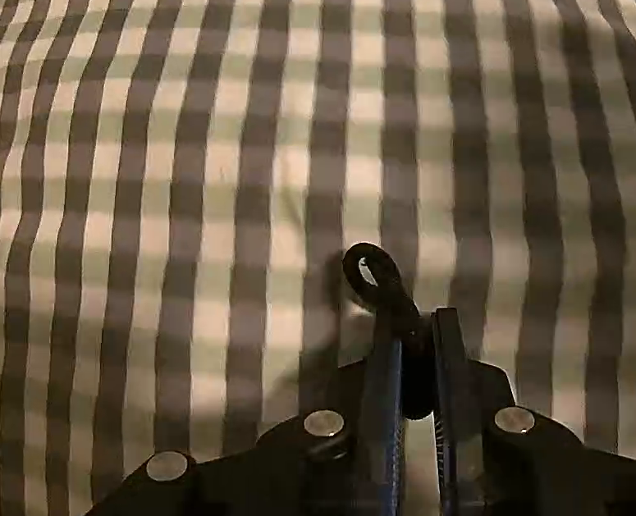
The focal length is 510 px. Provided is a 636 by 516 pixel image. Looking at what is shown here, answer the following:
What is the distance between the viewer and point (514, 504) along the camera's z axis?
2.48 inches

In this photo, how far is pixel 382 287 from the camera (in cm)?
12.0

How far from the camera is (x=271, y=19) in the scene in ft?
0.463

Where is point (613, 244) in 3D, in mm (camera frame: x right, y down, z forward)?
(77, -2, 117)

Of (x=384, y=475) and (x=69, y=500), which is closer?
(x=384, y=475)

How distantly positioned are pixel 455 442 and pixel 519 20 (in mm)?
126

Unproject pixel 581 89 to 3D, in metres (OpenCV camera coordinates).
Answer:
(0.076, -0.049, 0.127)

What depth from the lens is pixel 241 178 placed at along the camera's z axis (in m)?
0.131

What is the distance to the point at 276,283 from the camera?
0.413 feet

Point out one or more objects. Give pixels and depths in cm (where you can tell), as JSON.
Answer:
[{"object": "black hair tie", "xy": [373, 279]}, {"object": "checked cloth", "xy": [283, 29], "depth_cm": 14.0}]

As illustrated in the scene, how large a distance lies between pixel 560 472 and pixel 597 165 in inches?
3.71

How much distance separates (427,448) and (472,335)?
3.0cm

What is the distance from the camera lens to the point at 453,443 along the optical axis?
7.5cm

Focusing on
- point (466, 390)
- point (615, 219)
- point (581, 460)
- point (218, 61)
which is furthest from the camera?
point (218, 61)

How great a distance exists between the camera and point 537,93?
0.422ft

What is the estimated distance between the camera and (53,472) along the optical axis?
0.401ft

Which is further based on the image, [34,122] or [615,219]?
[34,122]

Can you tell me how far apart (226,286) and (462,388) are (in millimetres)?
65
